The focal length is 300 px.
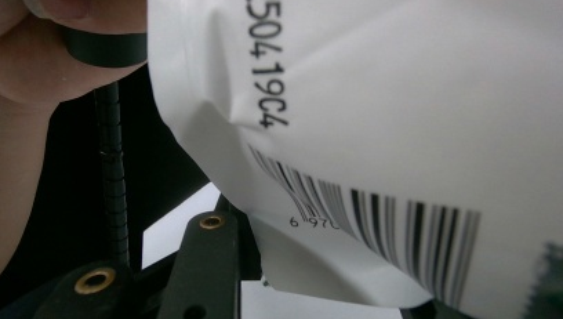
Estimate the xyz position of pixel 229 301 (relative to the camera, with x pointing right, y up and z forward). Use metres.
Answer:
(-0.010, -0.027, 0.058)

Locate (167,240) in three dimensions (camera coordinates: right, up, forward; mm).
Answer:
(-137, -98, 361)

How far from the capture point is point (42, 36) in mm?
118

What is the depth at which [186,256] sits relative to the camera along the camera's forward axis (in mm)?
70

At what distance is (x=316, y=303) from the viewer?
199 millimetres

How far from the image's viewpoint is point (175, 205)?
0.431 metres

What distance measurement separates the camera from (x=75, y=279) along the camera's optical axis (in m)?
0.062

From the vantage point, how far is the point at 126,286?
62 millimetres

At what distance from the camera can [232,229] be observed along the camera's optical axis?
0.081 meters

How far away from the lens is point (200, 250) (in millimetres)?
73

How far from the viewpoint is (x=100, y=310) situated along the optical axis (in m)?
0.057

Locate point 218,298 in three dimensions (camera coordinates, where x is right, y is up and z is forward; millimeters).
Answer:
(-12, -27, 58)
